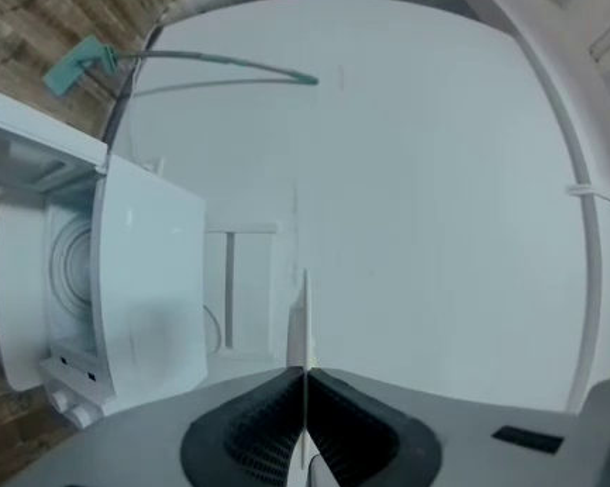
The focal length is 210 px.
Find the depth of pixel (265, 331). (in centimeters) Roughly 50.5 centimeters.
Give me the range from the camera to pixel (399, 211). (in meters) Pixel (399, 211) sits about 0.561 meters away.
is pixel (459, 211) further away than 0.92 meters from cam nope
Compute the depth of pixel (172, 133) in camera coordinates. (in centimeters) About 64.6 centimeters from the camera.
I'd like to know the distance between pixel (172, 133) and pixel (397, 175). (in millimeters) Around 758 millimeters, point to point.
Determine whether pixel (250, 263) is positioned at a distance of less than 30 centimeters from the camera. nope
